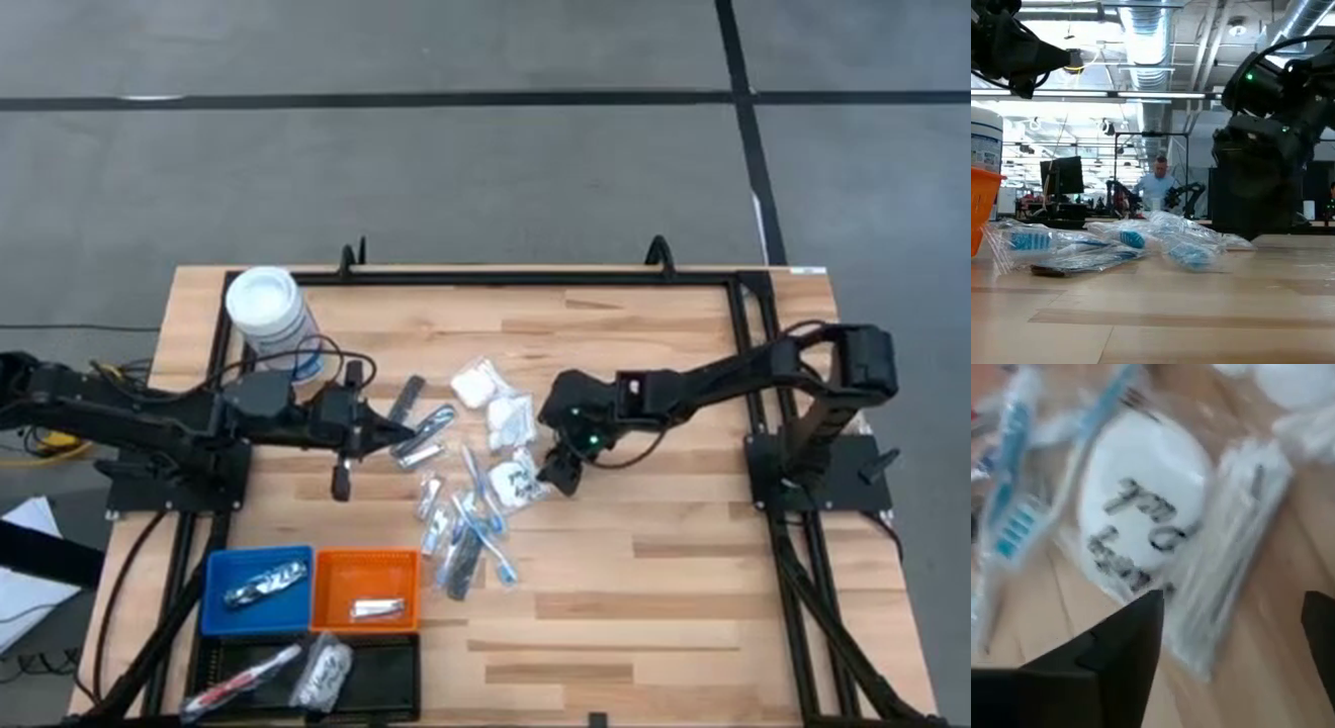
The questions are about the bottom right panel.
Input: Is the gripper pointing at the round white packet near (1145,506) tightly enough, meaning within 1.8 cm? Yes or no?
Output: No
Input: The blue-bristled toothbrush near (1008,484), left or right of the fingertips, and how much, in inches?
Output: 4.5 in to the left
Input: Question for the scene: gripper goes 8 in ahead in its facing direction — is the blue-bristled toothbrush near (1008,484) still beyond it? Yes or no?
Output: No
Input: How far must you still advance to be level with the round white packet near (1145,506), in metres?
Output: ~0.023 m
